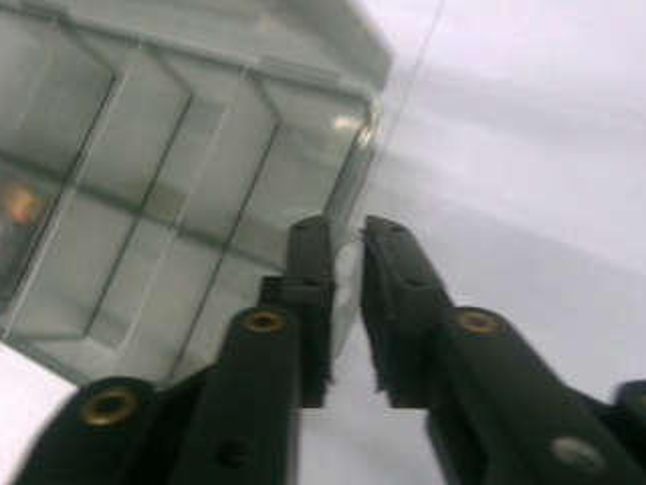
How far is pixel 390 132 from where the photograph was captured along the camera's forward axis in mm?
187

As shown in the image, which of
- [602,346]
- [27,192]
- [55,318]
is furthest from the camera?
[27,192]

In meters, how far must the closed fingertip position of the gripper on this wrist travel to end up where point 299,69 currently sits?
0.082

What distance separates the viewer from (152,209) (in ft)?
0.661

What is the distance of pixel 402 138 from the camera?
0.608ft

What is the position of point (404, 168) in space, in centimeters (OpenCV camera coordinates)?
(3.4, -3.0, 18.3)

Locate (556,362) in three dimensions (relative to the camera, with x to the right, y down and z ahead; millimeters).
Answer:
(83, 43, 158)

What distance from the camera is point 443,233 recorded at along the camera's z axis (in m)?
0.174

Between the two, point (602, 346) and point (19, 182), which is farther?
point (19, 182)

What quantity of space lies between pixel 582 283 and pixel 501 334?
0.112 m

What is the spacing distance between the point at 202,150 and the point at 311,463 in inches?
5.58

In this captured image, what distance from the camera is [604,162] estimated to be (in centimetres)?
16.8

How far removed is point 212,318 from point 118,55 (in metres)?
0.136

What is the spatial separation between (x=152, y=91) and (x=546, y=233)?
169 millimetres

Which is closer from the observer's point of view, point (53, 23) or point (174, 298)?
point (174, 298)

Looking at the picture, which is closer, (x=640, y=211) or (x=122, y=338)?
(x=640, y=211)

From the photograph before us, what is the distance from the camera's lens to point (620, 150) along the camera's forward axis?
0.168 meters

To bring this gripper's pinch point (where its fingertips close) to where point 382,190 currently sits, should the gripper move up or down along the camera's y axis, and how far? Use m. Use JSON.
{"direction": "up", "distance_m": 0.028}

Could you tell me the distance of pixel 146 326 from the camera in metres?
0.153

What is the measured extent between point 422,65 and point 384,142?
0.038 meters

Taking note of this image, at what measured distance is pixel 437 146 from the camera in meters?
0.182

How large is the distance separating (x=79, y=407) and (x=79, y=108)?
0.194 metres

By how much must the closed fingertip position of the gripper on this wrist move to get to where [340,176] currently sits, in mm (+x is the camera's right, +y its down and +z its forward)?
(0, -28, 31)

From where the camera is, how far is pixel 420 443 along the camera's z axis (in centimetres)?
16.1

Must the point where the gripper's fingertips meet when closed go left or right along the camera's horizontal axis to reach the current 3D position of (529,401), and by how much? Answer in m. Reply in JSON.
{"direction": "right", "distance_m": 0.021}

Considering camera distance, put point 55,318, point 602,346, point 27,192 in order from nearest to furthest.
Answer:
point 602,346
point 55,318
point 27,192

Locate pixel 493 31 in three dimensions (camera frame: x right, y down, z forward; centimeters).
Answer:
(7.2, -8.9, 18.7)
